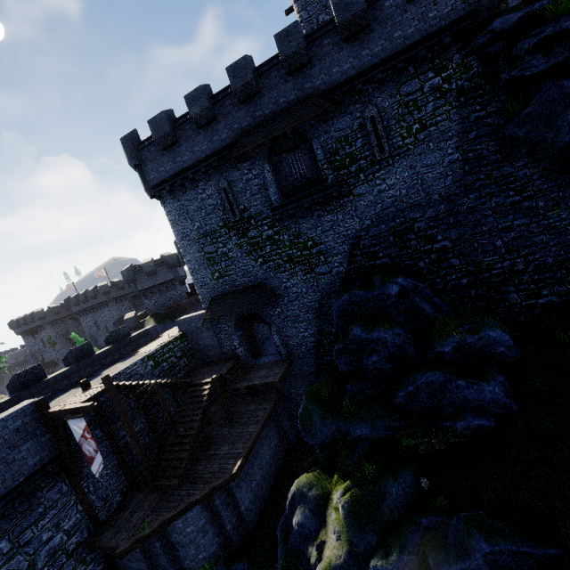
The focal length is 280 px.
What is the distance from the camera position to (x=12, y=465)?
1121 centimetres

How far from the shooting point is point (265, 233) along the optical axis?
18031 mm

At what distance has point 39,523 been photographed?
11.8 m

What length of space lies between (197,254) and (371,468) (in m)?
16.1

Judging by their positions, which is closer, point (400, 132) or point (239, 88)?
point (400, 132)

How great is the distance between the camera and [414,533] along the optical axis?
1048 centimetres

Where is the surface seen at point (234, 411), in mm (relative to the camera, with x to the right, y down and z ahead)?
(-3506, 8782, 19859)

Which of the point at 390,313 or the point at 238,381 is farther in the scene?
the point at 238,381

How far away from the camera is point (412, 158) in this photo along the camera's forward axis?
47.7 feet

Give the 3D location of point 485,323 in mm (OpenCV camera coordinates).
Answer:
(8594, 1658, 12195)

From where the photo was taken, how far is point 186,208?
763 inches

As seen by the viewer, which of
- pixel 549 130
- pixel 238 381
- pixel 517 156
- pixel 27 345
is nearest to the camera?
pixel 549 130

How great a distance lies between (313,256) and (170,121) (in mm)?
12167

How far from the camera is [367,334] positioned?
13.6 m

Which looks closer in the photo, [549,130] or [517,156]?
[549,130]

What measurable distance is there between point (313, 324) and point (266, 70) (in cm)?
1471

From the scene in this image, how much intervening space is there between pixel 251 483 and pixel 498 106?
2266cm

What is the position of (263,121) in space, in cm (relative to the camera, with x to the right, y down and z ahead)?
(-123, -918, 1600)

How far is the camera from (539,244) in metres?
13.0

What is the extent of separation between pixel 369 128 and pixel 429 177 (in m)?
3.99

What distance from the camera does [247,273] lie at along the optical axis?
62.8 feet

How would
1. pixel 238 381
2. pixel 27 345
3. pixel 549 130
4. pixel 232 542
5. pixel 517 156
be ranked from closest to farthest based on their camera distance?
pixel 549 130
pixel 517 156
pixel 232 542
pixel 238 381
pixel 27 345

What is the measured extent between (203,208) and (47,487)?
16106 millimetres
